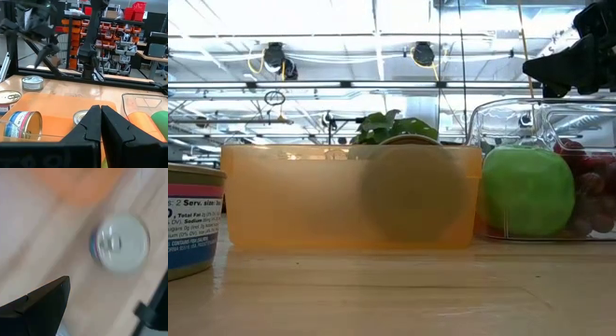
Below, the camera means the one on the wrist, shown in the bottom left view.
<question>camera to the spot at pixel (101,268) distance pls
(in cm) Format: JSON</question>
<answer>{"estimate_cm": 24.1}</answer>
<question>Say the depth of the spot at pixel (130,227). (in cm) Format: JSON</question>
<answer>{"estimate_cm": 18.6}</answer>
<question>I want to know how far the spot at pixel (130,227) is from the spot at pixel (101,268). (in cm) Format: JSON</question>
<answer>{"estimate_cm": 8.6}</answer>
